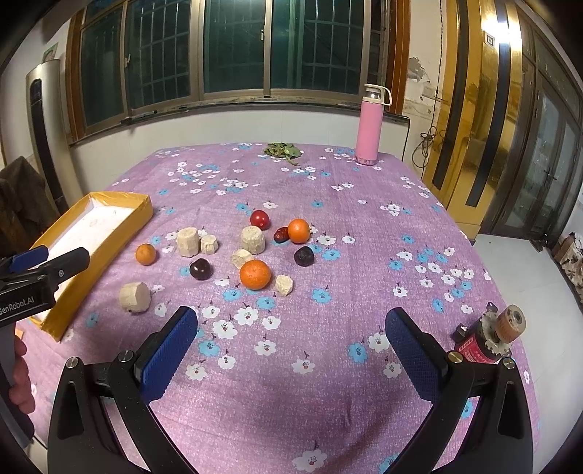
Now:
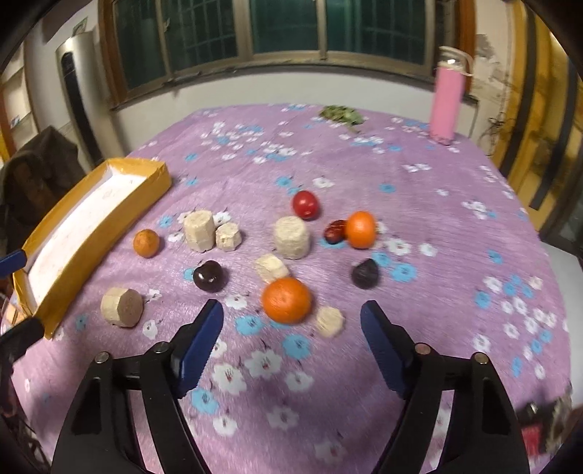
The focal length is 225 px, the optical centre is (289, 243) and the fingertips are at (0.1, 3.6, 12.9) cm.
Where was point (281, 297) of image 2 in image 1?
[252, 269]
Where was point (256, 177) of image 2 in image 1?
[220, 204]
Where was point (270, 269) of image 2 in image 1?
[242, 256]
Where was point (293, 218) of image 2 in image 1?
[252, 227]
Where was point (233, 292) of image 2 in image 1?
[218, 277]
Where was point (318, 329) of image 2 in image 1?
[278, 290]
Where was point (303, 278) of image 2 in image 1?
[263, 263]
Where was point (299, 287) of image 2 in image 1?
[263, 263]
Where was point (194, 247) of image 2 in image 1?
[185, 253]
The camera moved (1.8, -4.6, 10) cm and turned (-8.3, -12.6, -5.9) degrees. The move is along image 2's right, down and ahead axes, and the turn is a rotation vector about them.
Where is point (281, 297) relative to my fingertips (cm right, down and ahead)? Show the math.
In image 1: (252, 269)
Lens distortion: small
With the camera's turn undone = (252, 269) rotated by (8.3, 12.6, 5.9) degrees = (301, 235)
Shift in y = 235 - 297 = -62 px
Pixels from centre = 235 - 243 = -8 px
Depth = (focal length * move down - pixels from centre * move ahead) / shift = (225 * (-4.6) - (-8) * 10) / (-62) = (-1035 - (-80)) / (-62) = -955 / (-62) = 15.4 cm
Right of the camera = (x - centre x) * depth / focal length = (281 - 289) * 15.4 / 225 = -0.5 cm
Down from the camera = (y - centre y) * depth / focal length = (297 - 243) * 15.4 / 225 = 3.7 cm
Offset = (right, down, depth) - fingertips = (-0.5, 3.7, 15.4) - (0.1, 3.6, 12.9) = (-0.6, 0.1, 2.5) cm
Would the fingertips close on that exact spot? no
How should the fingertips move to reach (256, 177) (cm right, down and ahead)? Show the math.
In image 1: (220, 204)
Lens distortion: too large to triangulate
Depth by eye ~ 30.3 cm
Right of the camera ~ -4.7 cm
Down from the camera ~ -9.3 cm
Offset = (right, down, depth) - fingertips = (-4.7, -9.3, 30.3) - (0.1, 3.6, 12.9) = (-4.8, -12.9, 17.4) cm
Would the fingertips close on that exact spot? no
